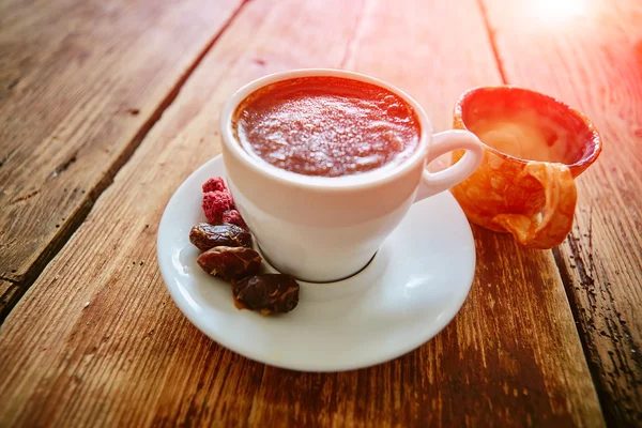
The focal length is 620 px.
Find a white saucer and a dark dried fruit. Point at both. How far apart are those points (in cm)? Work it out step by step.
White saucer: pixel (335, 308), depth: about 28.8 cm
Dark dried fruit: pixel (266, 293), depth: about 27.5 cm
Offset across the image: about 3.2 cm
Depth offset = 28.8 - 27.5 = 1.3 cm
Total distance = sqrt(offset across the image^2 + depth offset^2) = sqrt(3.2^2 + 1.3^2) = 3.5 cm
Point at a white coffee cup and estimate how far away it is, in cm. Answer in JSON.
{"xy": [334, 203], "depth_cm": 25.7}
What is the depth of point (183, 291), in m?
0.278
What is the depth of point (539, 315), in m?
0.309
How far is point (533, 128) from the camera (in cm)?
38.4
